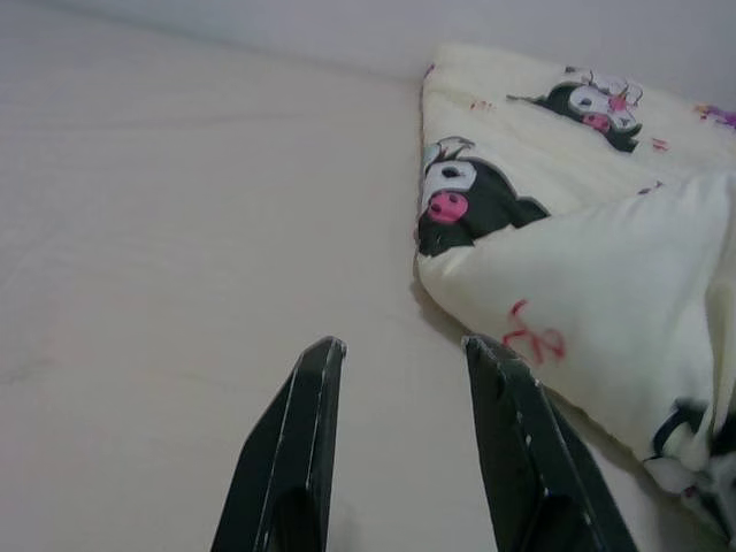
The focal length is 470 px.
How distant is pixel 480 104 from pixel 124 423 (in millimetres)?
636

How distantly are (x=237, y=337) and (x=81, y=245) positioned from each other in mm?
171

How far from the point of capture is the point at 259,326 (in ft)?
1.20

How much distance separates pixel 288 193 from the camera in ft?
1.70

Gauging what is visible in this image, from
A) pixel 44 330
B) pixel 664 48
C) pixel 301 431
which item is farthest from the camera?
pixel 664 48

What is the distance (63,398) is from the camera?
295 mm

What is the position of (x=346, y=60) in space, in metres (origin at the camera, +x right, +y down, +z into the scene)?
(-0.044, -0.406, 0.889)

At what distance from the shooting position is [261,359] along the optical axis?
1.117ft

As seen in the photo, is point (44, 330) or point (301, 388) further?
point (44, 330)

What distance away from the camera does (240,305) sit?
14.87 inches

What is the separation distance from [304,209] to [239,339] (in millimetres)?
189

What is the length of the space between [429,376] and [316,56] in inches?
29.20

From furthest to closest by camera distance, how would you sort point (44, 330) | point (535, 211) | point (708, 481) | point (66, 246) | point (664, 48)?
point (664, 48) > point (535, 211) > point (66, 246) > point (44, 330) > point (708, 481)

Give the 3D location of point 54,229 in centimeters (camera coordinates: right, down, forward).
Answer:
(-27.5, -4.0, 41.1)

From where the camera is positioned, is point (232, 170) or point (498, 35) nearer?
point (232, 170)

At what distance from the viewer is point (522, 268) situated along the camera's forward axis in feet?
1.15

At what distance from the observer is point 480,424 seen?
0.324ft

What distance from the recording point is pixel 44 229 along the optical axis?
1.340 feet

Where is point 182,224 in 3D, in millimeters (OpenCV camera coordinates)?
(-177, -48, 445)

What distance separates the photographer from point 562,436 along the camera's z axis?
0.243 ft

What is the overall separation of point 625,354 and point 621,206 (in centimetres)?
12.1

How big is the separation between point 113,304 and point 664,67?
38.56 inches

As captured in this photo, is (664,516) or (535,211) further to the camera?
(535,211)
